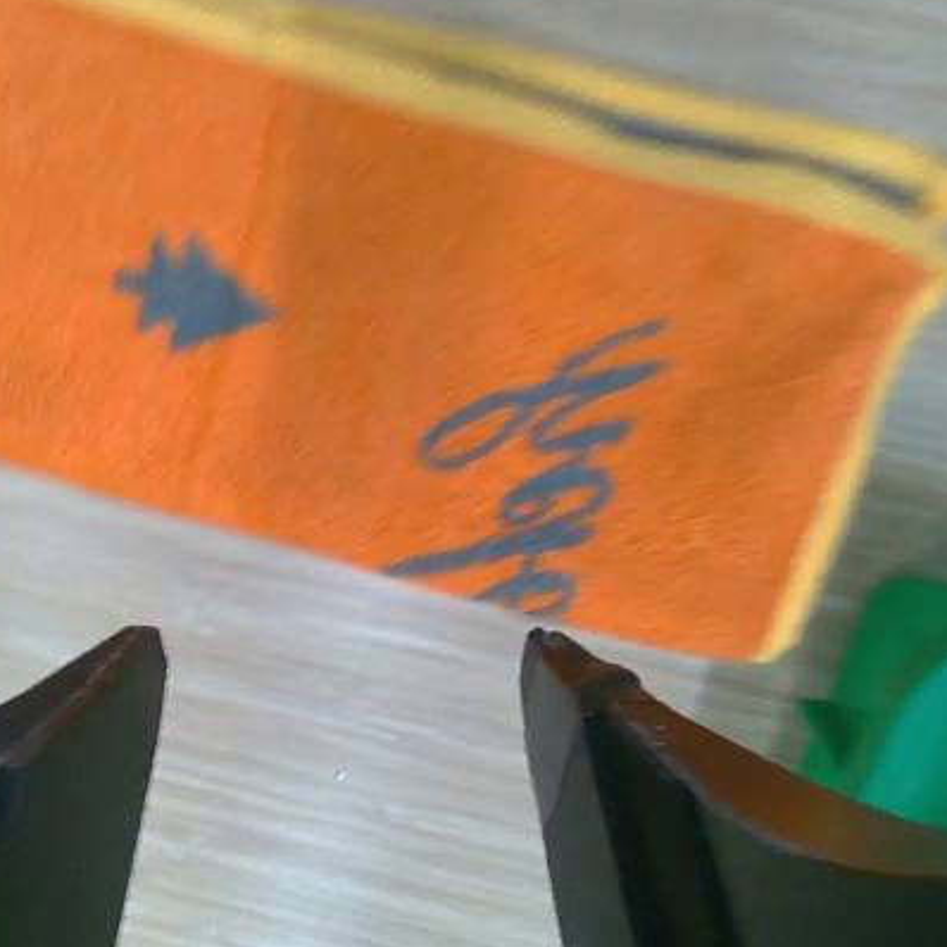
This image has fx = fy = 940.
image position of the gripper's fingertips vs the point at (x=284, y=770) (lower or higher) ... Higher.
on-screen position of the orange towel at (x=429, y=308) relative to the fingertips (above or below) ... Above.
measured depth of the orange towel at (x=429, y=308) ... 22.3 centimeters.
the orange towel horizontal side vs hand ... Right.
